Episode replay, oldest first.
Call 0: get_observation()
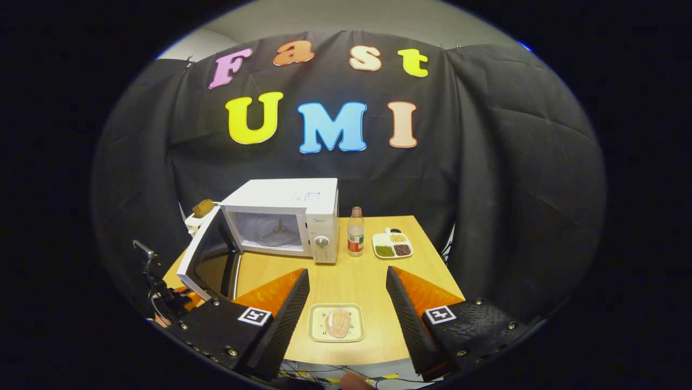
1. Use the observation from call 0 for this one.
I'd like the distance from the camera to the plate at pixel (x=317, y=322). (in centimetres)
35.3 centimeters or so.
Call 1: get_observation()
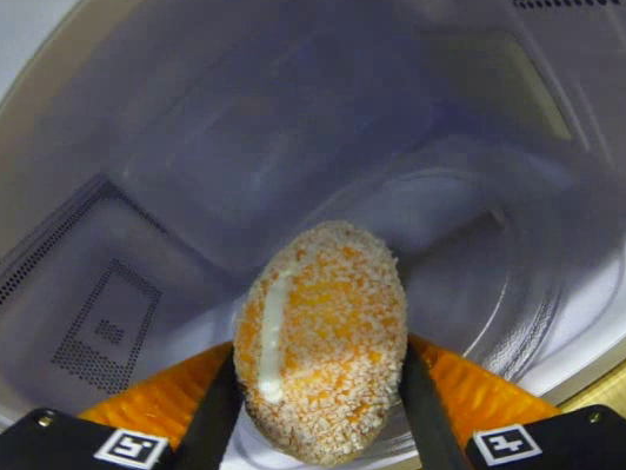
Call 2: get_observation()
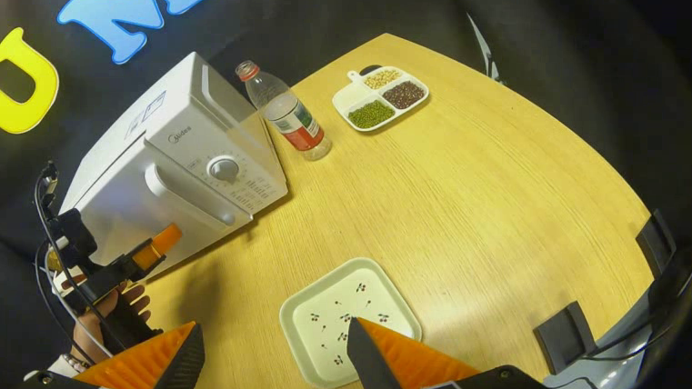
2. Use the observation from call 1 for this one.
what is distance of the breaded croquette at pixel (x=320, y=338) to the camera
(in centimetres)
I'd estimate 11.4 centimeters.
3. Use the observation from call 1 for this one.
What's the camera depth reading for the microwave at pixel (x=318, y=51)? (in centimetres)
Around 26.1 centimeters.
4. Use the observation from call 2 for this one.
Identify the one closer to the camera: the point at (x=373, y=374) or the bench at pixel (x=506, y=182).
The point at (x=373, y=374) is nearer.
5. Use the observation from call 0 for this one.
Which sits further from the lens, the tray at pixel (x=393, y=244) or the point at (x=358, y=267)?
The tray at pixel (x=393, y=244) is the farther one.
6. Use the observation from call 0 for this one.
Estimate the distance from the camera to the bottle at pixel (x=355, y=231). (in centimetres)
I'd estimate 56.9 centimeters.
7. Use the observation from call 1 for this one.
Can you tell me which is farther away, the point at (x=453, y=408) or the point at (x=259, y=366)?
Farther: the point at (x=259, y=366)
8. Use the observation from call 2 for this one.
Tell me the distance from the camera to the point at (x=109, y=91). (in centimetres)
51.0 centimeters or so.
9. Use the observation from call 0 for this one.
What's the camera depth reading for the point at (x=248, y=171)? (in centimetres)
Approximately 79.8 centimeters.
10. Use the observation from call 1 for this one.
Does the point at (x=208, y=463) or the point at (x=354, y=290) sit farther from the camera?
The point at (x=354, y=290) is further.
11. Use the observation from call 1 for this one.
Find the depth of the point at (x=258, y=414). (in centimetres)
Maybe 11.1 centimeters.
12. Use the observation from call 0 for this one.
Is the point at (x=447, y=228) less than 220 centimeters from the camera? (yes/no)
yes
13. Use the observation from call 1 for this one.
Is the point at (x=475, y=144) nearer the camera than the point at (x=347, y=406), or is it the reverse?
I'd say the point at (x=347, y=406).
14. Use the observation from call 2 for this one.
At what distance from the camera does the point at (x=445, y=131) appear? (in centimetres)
Maybe 42.1 centimeters.
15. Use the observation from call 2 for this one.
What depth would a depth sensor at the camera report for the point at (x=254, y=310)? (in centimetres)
Its depth is about 36.2 centimeters.
